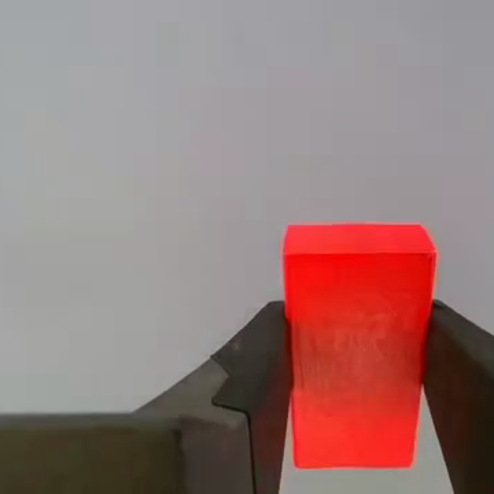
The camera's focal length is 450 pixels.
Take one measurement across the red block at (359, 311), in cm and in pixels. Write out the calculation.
Physical size: about 5.9 cm
Endpoints: (359, 224), (359, 468)
Apparent size = 468 - 224 = 244 px
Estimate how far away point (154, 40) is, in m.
0.174
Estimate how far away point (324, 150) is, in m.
0.173
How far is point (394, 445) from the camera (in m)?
0.104
